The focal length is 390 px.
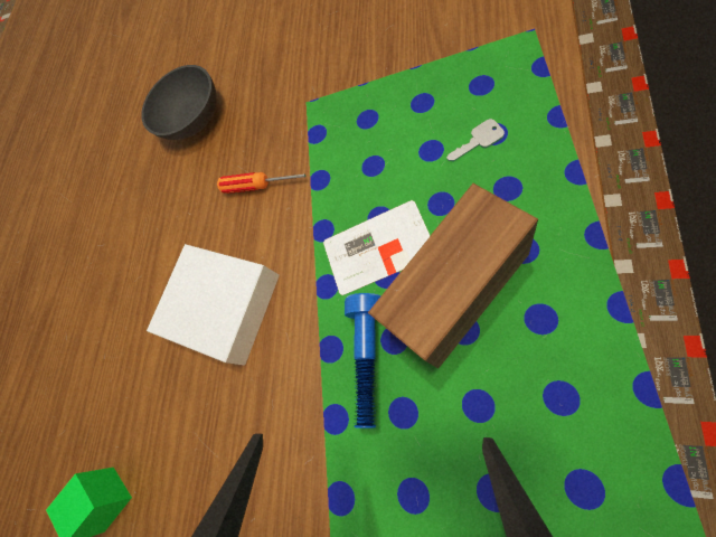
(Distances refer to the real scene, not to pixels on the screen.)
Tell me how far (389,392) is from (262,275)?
139mm

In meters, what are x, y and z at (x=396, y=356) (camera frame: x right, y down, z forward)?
(0.029, 0.066, 0.297)

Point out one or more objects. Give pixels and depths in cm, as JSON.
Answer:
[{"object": "screwdriver", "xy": [248, 181], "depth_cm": 37.6}, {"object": "key", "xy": [480, 139], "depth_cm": 32.8}, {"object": "bolt", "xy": [364, 355], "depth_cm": 28.2}, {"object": "bowl", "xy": [179, 103], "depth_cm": 45.8}, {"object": "card", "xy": [376, 247], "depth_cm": 32.9}, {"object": "box", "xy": [214, 304], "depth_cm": 32.9}]

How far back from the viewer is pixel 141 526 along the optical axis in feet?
1.049

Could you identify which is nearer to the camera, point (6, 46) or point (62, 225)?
point (62, 225)

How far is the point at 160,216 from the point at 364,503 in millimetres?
341

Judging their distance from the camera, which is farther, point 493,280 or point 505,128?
point 505,128

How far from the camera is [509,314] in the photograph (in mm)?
282

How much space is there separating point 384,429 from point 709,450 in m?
0.852

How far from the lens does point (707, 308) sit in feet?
2.615

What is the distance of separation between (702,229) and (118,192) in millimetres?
1038

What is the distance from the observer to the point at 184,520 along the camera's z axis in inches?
12.21

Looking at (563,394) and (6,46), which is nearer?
(563,394)

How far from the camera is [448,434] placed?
0.887ft

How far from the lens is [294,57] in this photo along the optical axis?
43.2 cm

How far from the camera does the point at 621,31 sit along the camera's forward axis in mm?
1087

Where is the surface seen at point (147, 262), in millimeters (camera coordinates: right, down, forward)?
(-218, -6, 406)

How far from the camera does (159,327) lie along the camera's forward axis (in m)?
0.340
